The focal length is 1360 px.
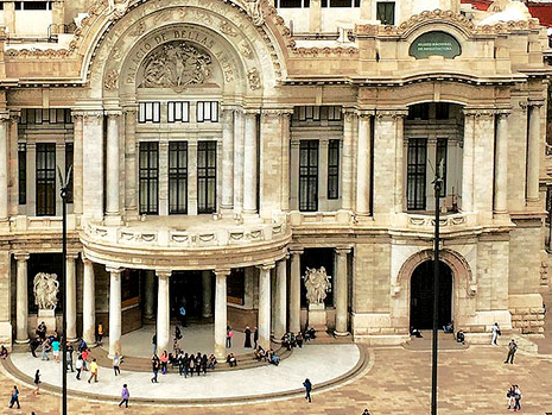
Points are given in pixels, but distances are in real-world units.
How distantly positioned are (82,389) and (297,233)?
14467mm

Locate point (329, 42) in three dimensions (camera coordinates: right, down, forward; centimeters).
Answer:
(286, -884, 7314)

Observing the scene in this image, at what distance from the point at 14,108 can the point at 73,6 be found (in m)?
11.6

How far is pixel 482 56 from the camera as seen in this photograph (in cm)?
7207

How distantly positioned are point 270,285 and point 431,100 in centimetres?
1278

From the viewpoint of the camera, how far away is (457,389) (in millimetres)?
65996

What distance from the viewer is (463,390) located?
6590 cm

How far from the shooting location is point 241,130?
70505 millimetres

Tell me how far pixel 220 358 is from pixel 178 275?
23.0ft

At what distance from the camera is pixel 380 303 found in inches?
2873

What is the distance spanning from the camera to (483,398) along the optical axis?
213 feet

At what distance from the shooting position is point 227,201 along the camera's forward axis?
7196 centimetres

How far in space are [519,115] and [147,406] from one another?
26.1 metres

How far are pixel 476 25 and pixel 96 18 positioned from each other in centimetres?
2113

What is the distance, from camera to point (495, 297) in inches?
2923

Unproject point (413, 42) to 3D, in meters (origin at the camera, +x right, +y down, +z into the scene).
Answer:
(7.15, -8.61, 71.46)

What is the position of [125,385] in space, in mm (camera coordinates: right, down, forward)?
(-6953, 8182, 63091)

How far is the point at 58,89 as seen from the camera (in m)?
68.1
